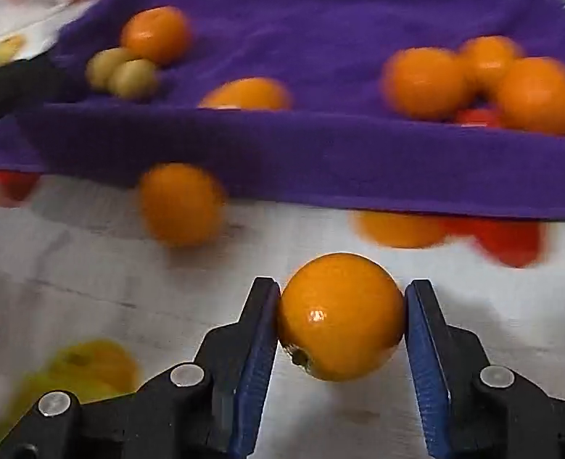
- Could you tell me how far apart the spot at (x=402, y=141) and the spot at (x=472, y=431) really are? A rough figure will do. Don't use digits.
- Four inches.
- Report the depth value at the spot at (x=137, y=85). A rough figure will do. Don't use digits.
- Nine inches.
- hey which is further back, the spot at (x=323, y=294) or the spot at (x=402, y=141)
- The spot at (x=402, y=141).
